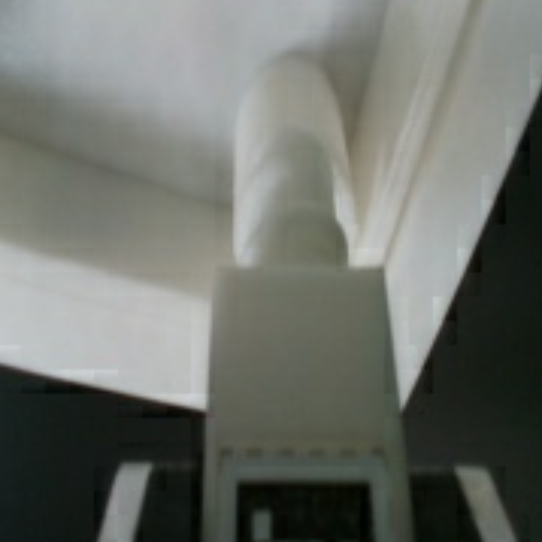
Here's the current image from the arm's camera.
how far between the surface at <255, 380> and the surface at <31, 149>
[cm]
They're about 10.1 cm apart.
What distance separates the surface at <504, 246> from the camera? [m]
Maybe 0.169 m.
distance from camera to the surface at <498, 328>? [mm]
About 185 mm.
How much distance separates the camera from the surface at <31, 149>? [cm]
13.9 cm from the camera.
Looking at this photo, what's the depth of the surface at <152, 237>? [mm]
Depth: 137 mm.
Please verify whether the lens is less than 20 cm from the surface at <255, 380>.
Yes
